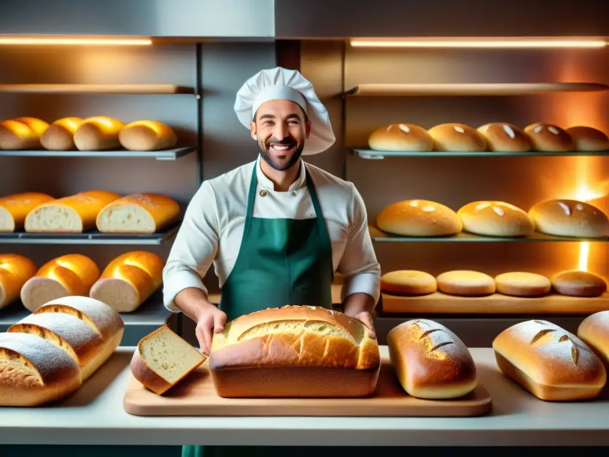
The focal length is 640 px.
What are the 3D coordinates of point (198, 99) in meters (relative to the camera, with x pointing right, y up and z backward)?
(-0.53, 0.65, -3.22)

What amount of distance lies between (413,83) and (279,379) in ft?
7.60

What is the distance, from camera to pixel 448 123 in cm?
324

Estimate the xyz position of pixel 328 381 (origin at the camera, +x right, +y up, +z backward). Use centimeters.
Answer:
(5, -32, -134)

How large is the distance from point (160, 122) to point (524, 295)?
194cm

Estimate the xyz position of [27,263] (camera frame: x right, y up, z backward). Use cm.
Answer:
(-138, -17, -318)

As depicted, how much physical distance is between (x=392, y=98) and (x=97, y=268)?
1.75 meters

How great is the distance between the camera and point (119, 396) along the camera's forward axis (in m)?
1.40

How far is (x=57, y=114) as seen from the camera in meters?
3.32

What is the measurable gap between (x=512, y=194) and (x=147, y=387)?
252cm

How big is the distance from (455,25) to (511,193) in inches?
39.2

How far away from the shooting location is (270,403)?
1.30 m

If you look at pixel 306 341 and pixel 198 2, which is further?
pixel 198 2

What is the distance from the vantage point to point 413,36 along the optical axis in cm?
282

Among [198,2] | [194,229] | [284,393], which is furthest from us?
[198,2]

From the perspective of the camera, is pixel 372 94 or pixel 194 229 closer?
pixel 194 229

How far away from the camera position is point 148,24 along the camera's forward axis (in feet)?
9.32

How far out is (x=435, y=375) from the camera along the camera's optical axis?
4.35 ft

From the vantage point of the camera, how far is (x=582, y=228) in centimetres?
301

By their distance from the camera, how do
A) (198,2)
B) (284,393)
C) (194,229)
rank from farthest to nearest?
(198,2), (194,229), (284,393)

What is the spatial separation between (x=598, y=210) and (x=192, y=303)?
2.21m

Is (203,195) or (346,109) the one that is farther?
(346,109)

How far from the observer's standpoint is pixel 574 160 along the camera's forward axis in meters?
3.35
